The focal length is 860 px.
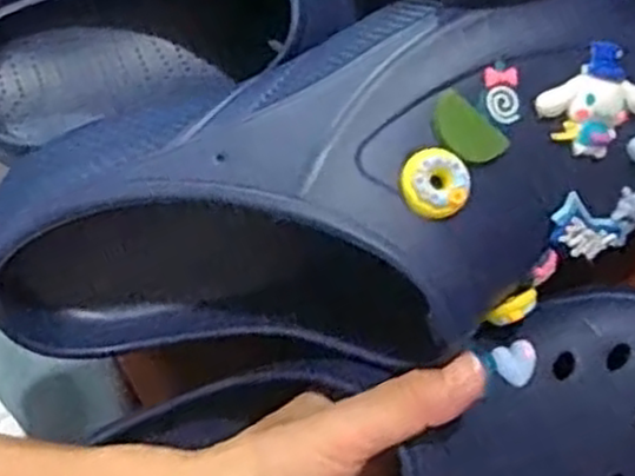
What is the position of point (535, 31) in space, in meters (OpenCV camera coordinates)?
(0.083, -0.079, 0.328)

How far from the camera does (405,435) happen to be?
1.014 ft

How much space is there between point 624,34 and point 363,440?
0.601 feet

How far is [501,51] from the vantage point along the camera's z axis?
325 mm

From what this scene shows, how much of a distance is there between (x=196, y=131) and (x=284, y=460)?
12.4 centimetres

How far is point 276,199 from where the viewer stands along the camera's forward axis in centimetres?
30.2

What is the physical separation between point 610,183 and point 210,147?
164mm

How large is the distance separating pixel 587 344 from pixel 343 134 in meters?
0.151

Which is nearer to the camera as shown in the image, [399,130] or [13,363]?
[399,130]

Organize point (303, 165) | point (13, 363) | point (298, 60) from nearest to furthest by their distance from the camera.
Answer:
point (303, 165) → point (298, 60) → point (13, 363)

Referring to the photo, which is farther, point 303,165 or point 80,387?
point 80,387

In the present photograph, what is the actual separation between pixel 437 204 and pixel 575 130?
74mm

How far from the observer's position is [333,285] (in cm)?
36.6

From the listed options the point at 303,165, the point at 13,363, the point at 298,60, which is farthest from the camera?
the point at 13,363

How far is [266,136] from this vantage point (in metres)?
0.313

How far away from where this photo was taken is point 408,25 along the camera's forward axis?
1.090 ft

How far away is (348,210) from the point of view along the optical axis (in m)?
0.300

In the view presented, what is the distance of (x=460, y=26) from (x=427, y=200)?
7.7 centimetres

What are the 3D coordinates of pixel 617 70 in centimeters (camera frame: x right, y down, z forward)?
(11.6, -6.5, 33.5)

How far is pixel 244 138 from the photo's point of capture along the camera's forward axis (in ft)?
1.034

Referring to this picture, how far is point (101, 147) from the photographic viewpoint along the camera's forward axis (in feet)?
1.067

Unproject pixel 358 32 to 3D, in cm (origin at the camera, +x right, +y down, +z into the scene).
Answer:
(1.6, -8.0, 33.5)
